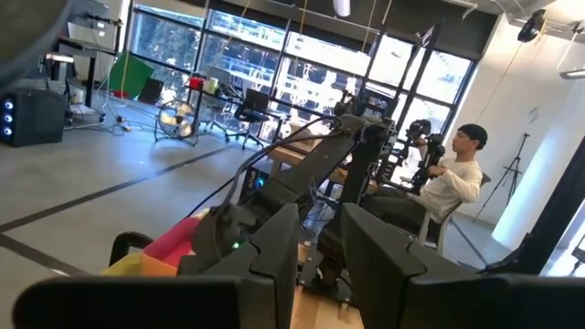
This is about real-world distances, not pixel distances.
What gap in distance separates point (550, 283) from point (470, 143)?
2.41 m

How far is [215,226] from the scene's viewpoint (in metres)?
0.35

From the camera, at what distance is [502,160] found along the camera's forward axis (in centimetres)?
402.8

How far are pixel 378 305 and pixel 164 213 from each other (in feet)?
8.63

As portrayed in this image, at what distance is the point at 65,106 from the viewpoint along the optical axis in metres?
3.04

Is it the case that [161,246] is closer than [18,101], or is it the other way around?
[161,246]

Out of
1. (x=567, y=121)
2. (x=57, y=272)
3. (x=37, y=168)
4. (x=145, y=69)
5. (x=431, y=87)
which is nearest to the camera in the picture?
(x=57, y=272)

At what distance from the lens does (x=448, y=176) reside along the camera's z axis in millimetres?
2004

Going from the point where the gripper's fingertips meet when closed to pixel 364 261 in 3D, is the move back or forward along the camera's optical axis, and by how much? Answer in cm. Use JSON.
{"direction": "back", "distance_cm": 2.8}

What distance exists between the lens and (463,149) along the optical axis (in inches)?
84.06

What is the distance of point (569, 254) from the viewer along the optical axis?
146.31 inches

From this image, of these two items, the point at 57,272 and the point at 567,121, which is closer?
the point at 57,272

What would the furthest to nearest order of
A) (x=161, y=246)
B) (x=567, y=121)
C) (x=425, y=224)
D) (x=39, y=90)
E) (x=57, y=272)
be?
(x=567, y=121) → (x=39, y=90) → (x=425, y=224) → (x=57, y=272) → (x=161, y=246)

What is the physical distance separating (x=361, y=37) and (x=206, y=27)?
2.49 meters

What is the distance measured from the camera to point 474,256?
3276 millimetres

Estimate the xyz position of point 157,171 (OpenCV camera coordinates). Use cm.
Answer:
(-146.5, 4.1, 316.0)

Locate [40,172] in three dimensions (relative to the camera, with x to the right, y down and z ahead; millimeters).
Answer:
(-2136, 40, 2463)

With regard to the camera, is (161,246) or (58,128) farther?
(58,128)

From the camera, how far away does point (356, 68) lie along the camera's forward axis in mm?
4403

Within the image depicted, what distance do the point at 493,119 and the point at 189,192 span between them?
4.01 metres

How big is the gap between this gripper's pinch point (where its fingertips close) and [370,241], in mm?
35

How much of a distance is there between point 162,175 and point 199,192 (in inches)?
18.67

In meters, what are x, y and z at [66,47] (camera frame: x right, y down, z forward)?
(-2.540, -1.342, 3.258)

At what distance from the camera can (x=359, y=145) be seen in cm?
58.6

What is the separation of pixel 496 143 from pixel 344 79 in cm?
230.0

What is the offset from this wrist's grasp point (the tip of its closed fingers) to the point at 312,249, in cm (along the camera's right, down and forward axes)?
(3.6, 19.5, 66.9)

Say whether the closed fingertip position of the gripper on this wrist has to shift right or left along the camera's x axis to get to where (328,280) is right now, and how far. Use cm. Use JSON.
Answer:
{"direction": "right", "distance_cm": 6.9}
